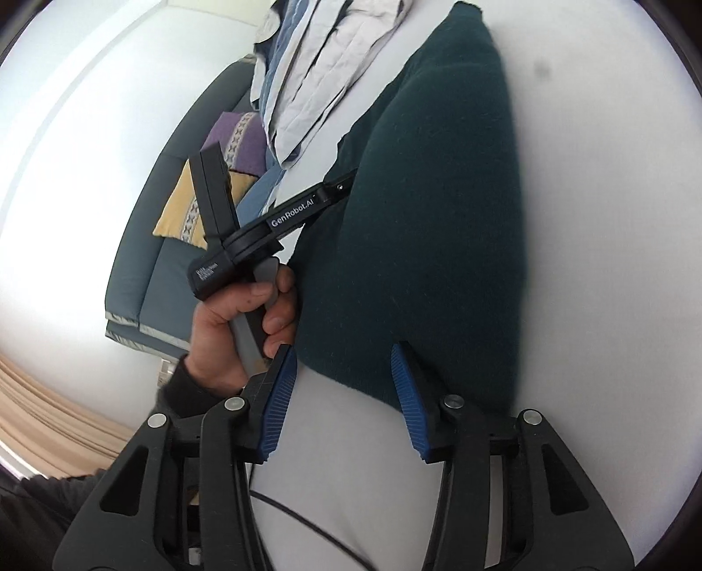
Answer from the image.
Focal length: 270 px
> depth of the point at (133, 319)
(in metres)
Somewhere near 1.049 m.
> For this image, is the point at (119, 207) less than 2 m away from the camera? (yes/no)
Yes.
